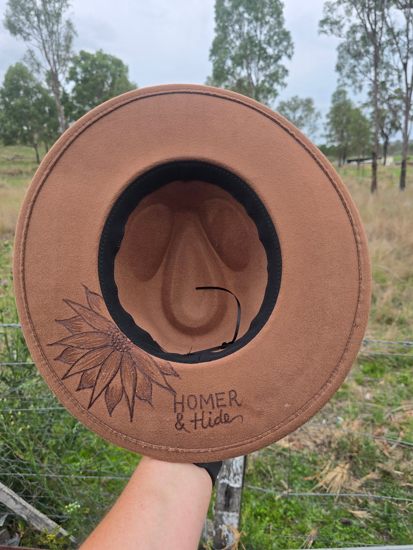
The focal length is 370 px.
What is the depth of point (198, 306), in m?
0.43
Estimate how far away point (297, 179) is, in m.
0.34
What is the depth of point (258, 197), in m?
0.34
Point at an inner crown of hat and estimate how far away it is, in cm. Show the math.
Location: (188, 257)
Edges: (180, 160), (196, 361)
Size in the image = √((196 - 180)² + (361 - 160)²) = 202 px
True size ≈ 22.2 cm
Depth = focal length · true size / size in the image = 370 · 22.2 / 202 = 40.7 cm
